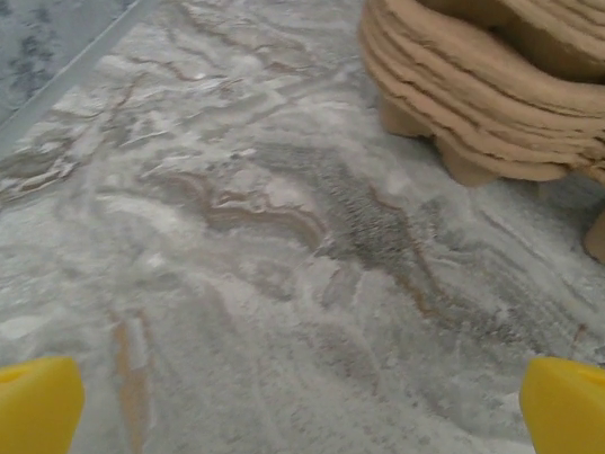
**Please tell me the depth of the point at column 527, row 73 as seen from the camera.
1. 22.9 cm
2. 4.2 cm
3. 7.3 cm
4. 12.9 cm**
4. 12.9 cm

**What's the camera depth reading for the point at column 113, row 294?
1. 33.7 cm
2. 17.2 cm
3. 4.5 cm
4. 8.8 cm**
2. 17.2 cm

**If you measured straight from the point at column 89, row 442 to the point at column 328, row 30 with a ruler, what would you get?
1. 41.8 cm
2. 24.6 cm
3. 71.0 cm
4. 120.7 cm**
2. 24.6 cm

